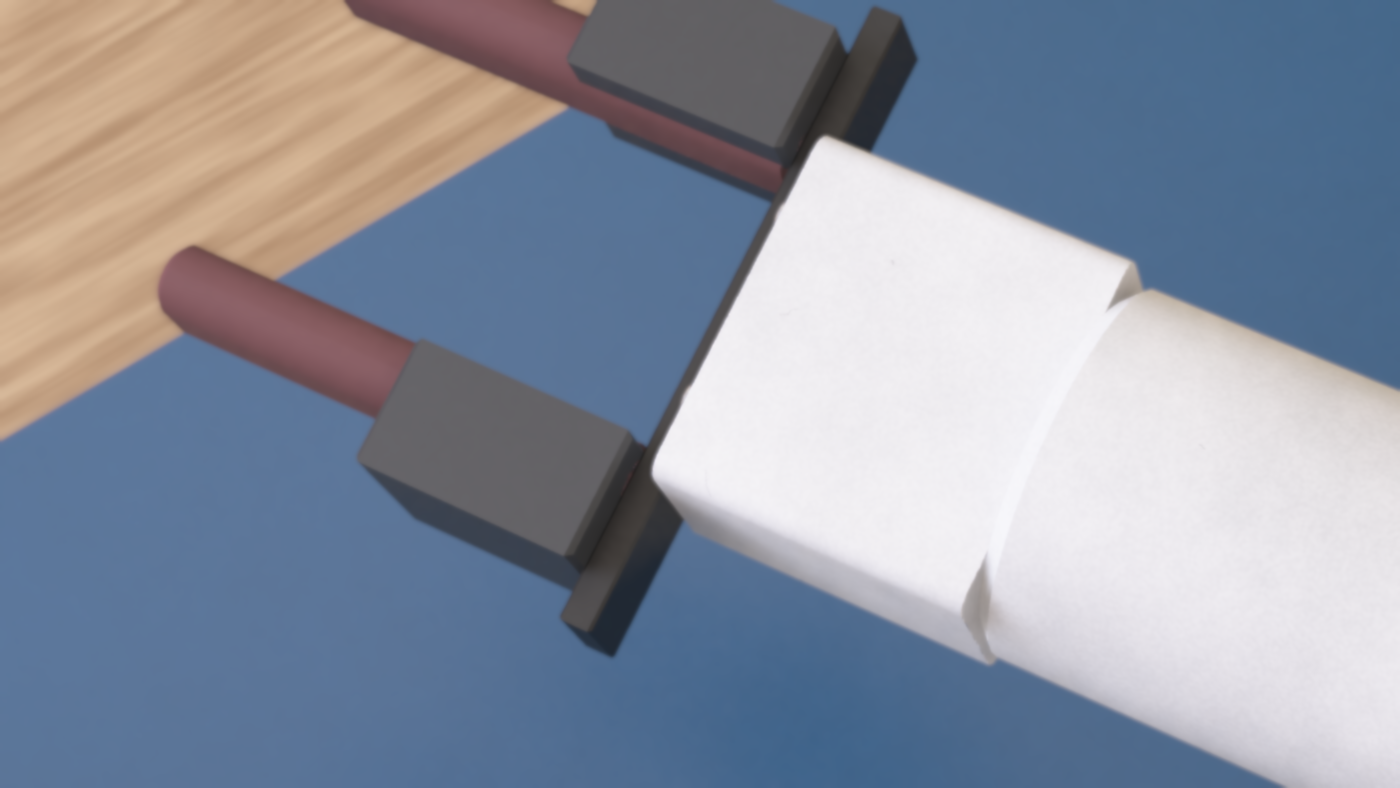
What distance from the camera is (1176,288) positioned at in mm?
837

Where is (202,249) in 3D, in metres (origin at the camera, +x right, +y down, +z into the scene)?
(-0.084, -0.024, 0.683)

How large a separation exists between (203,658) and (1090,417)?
256 mm

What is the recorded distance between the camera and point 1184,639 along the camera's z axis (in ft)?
2.01

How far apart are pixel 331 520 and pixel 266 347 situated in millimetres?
153

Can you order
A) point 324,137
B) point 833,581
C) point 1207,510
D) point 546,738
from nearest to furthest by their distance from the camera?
1. point 1207,510
2. point 833,581
3. point 546,738
4. point 324,137

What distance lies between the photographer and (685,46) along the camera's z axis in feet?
2.18

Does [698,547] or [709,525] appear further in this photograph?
[698,547]

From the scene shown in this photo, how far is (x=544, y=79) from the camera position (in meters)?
0.68

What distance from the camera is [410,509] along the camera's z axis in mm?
679

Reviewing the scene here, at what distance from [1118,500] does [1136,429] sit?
0.037 ft

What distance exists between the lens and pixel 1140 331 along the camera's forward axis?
62.7 centimetres

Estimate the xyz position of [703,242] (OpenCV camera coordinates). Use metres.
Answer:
(0.001, -0.032, 0.846)

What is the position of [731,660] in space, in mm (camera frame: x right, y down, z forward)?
(6, 53, 807)

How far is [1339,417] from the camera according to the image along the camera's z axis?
0.62 m

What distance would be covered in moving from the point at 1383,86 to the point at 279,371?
283 mm

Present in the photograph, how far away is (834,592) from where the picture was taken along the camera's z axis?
26.18 inches

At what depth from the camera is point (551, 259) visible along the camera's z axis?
846 mm

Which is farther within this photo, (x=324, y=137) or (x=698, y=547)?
(x=324, y=137)

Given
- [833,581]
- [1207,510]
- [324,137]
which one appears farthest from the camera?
[324,137]

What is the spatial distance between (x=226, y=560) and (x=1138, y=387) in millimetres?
262

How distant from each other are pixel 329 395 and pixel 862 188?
100mm

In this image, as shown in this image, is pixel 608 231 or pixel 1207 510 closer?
pixel 1207 510
